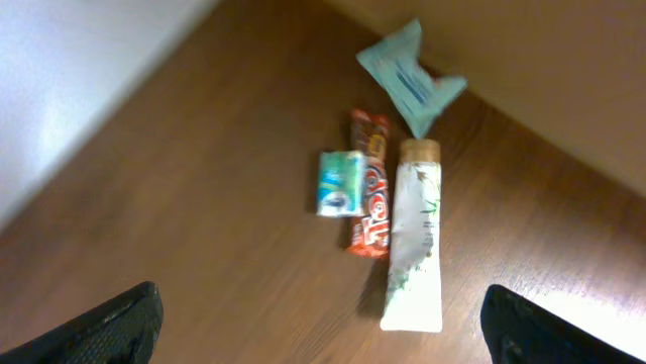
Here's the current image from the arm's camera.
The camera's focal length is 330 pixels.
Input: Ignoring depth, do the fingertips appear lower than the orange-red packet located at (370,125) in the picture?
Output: yes
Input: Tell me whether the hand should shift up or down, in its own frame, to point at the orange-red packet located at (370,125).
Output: down
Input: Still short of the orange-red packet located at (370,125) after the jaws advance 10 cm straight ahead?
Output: yes
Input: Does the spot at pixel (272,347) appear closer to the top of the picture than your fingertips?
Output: no
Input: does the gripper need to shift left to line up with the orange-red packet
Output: no
